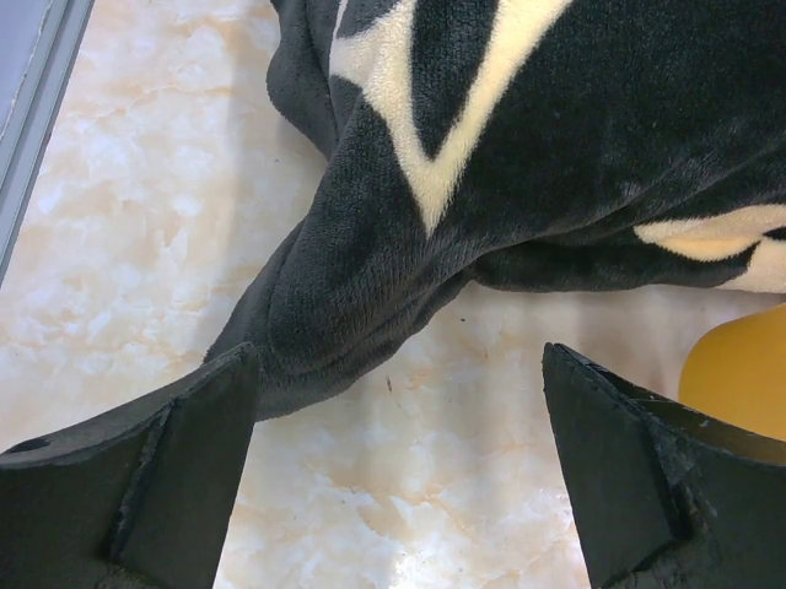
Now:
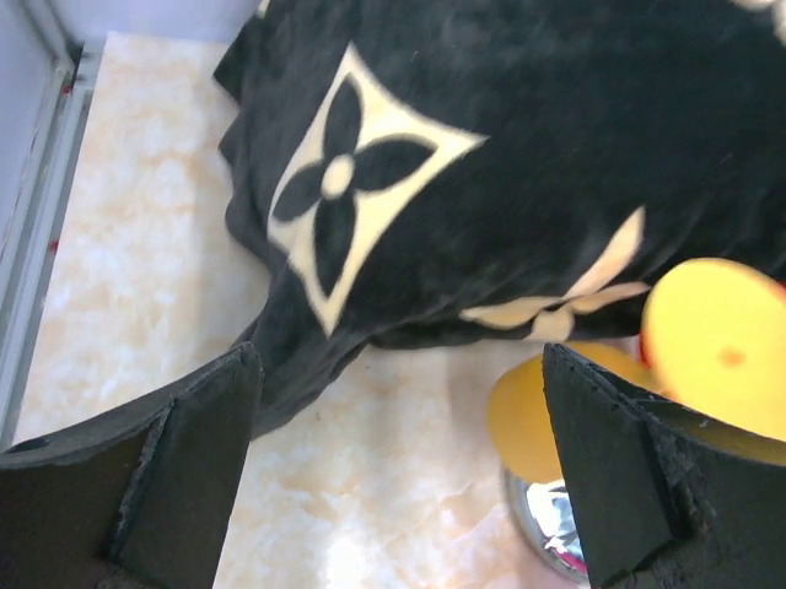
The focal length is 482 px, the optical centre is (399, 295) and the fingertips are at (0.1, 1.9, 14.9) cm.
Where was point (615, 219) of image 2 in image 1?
out of view
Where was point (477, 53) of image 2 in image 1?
out of view
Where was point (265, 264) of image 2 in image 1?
[324, 147]
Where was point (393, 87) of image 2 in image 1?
out of view
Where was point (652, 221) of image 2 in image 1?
out of view
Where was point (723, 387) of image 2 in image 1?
out of view
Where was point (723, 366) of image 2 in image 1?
out of view
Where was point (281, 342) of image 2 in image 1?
[345, 244]
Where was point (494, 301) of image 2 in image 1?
[700, 209]
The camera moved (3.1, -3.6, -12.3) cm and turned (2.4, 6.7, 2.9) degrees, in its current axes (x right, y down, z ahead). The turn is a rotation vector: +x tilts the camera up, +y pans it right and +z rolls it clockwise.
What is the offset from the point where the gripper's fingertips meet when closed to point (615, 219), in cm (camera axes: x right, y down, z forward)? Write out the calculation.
Same point in image 1: out of view, so can't triangulate
Estimated depth ~ 29.3 cm
Right of the camera ~ 13.3 cm
Down from the camera ~ -4.7 cm
Offset = (right, down, depth) - fingertips = (13.3, -4.7, 29.3) - (0.1, 1.9, 14.9) = (13.2, -6.6, 14.4) cm
Between the fingers? no
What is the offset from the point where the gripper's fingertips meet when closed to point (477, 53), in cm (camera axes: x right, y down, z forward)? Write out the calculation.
Same point in image 1: out of view, so can't triangulate
Estimated depth ~ 28.1 cm
Right of the camera ~ 4.6 cm
Down from the camera ~ -14.3 cm
Offset = (right, down, depth) - fingertips = (4.6, -14.3, 28.1) - (0.1, 1.9, 14.9) = (4.5, -16.2, 13.2) cm
Between the fingers? no
